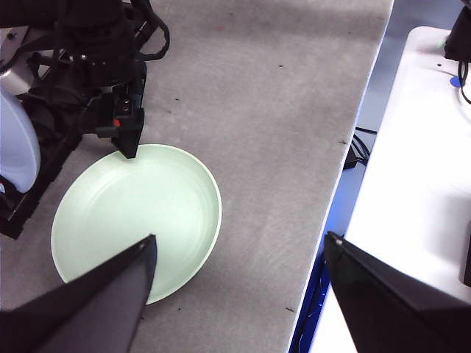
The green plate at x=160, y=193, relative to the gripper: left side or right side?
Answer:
Left.
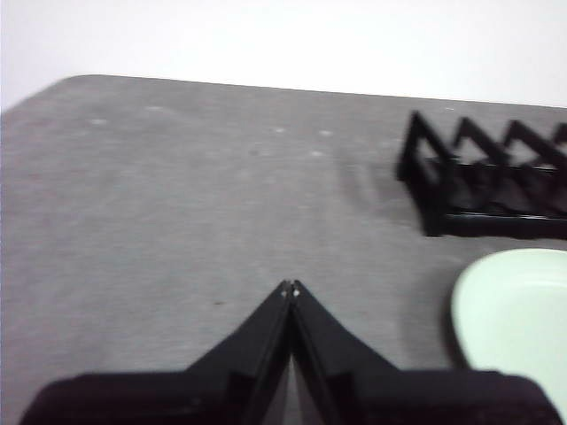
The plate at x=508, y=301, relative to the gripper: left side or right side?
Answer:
Right.
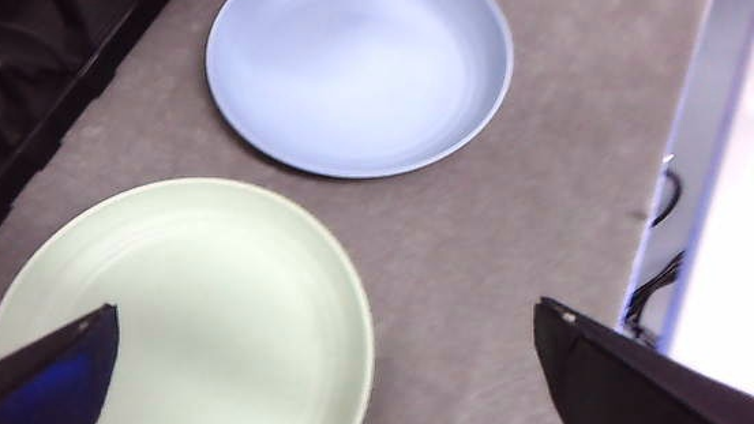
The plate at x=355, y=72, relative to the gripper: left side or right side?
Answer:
Right.
